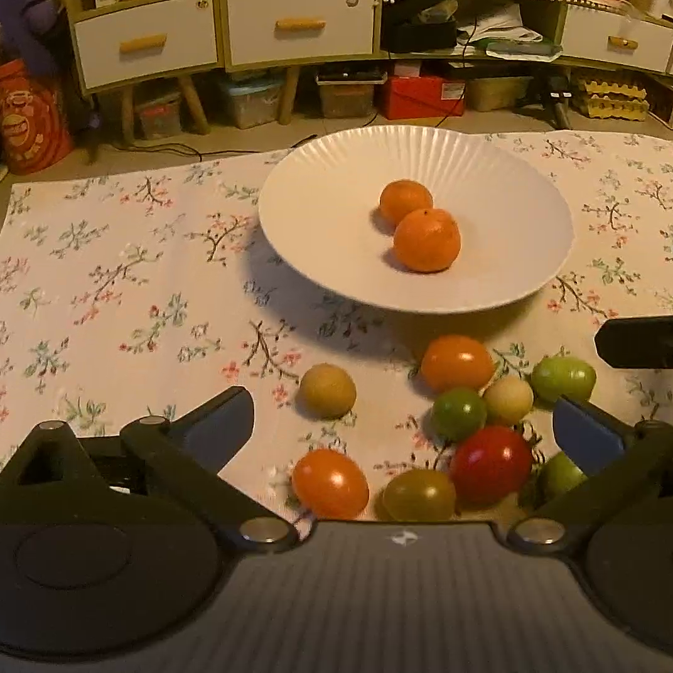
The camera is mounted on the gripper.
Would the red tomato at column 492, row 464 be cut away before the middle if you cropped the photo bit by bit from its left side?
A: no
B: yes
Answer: A
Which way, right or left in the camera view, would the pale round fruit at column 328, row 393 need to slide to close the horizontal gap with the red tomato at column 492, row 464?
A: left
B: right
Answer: B
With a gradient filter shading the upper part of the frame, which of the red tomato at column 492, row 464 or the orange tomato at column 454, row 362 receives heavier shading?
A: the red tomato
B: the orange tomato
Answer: B
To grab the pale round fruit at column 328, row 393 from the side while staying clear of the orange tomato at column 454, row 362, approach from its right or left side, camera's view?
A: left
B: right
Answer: A
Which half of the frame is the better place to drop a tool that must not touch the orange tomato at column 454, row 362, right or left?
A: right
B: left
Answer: B
